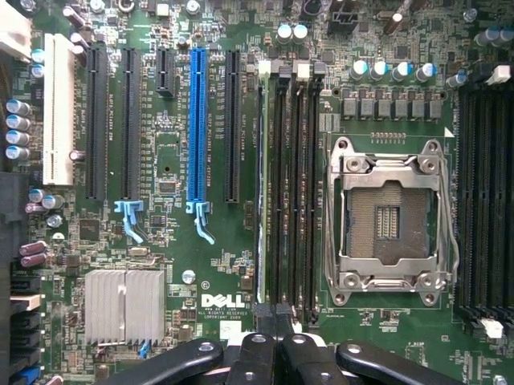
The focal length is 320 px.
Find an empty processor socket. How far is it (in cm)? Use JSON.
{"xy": [389, 212], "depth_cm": 19.6}
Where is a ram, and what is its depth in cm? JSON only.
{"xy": [262, 184], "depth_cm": 19.3}
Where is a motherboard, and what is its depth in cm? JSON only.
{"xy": [173, 241], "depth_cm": 19.6}
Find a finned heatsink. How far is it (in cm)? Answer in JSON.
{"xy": [125, 304], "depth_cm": 18.8}
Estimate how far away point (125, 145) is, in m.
0.189
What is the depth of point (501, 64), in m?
0.198
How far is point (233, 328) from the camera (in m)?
0.197
